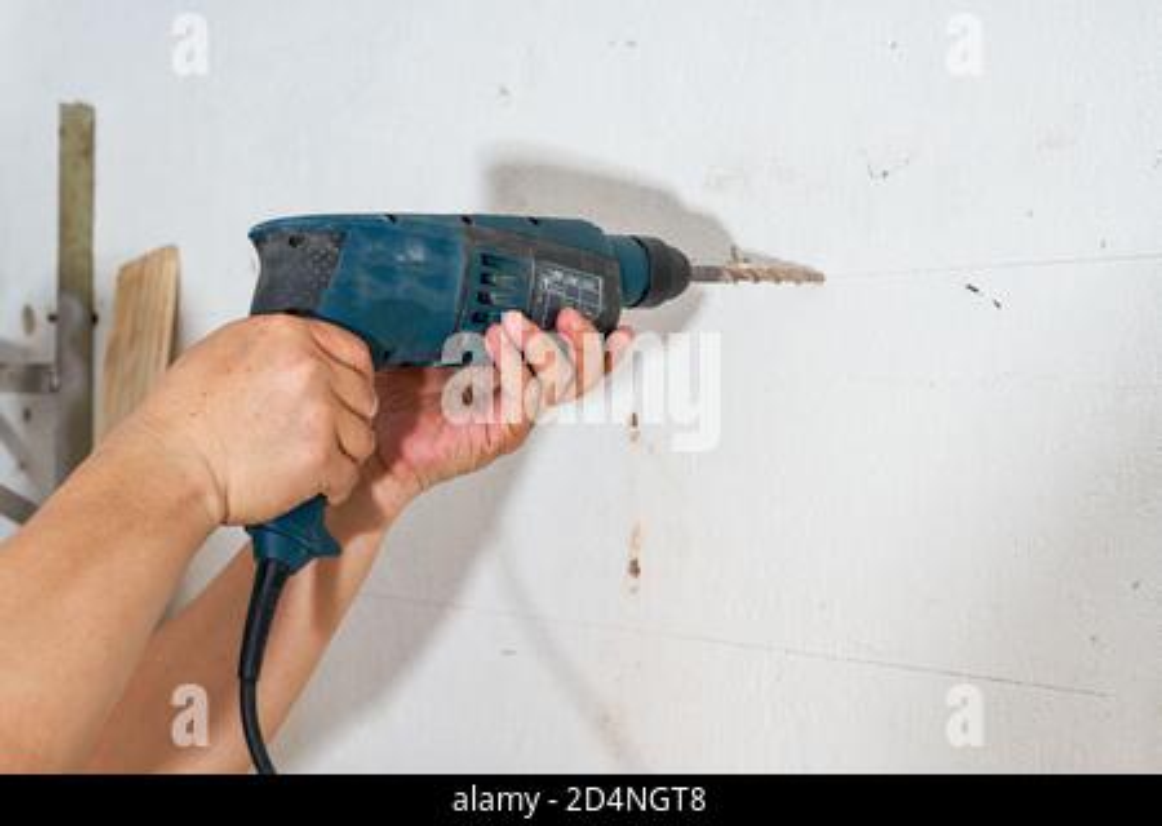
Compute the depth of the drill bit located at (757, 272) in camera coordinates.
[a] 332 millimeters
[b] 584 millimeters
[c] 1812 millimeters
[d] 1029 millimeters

d

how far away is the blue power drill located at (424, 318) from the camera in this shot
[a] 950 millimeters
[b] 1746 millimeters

a

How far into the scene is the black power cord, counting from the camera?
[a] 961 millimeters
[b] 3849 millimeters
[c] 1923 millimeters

a

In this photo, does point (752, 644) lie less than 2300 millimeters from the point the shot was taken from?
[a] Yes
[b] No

a

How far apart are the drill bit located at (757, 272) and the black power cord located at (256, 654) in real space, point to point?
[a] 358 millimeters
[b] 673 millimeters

a

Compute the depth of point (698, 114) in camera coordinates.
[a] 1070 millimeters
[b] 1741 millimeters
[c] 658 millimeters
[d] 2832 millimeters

a

